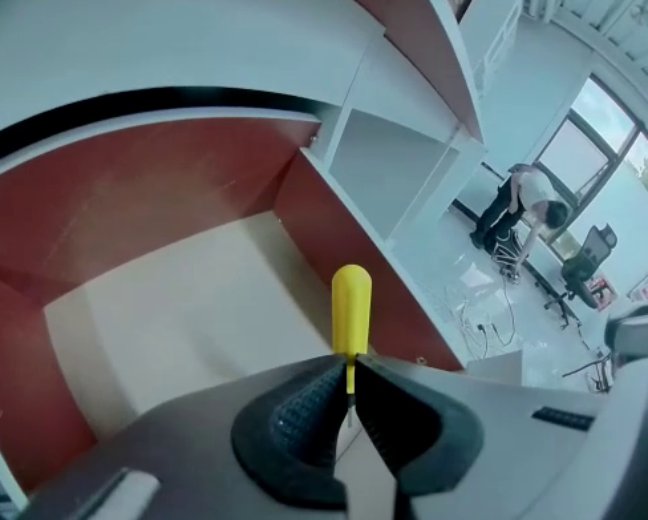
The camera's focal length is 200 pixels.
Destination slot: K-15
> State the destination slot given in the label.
K-15
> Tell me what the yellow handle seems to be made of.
It seems to be made of plastic.
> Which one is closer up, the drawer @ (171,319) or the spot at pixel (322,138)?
the drawer @ (171,319)
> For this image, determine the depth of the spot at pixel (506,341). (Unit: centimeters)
around 96.0 cm
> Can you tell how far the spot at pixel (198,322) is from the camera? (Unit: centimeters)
around 16.5 cm
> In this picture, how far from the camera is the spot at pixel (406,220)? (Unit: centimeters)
around 97.9 cm
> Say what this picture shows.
A gripper holds a yellow-handled tool by an open, empty drawer while a person bends down in the background of a bright room.
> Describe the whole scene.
A black gripper holds a small tool with a yellow handle in front of an open drawer with reddish-brown sides and a pale, empty bottom. White furniture surrounds the drawer. In the background, a person bends over near a window, with cables on the shiny floor and an office chair close by.
